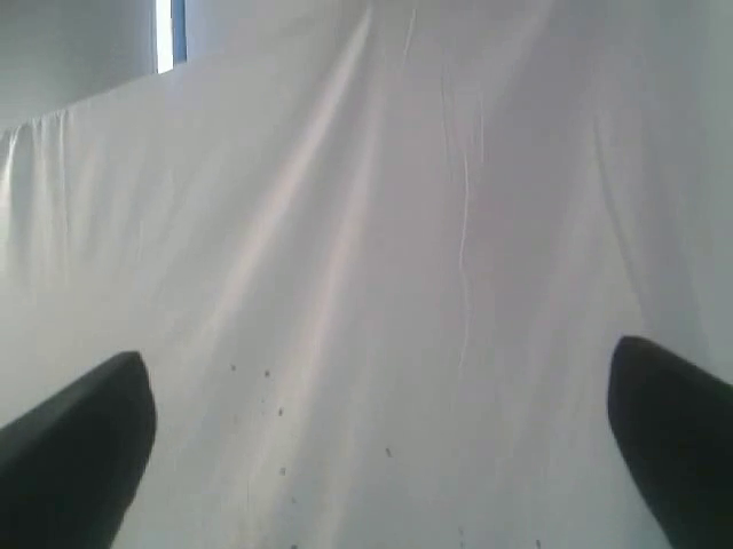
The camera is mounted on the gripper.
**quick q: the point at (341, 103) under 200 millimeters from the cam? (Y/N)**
N.

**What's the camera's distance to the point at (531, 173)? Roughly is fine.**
416 millimeters.

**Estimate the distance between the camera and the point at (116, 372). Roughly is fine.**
107 millimeters.

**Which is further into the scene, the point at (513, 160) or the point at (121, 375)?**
The point at (513, 160).

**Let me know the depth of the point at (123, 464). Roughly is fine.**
108 millimeters.

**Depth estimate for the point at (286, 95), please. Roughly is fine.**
524 millimeters.

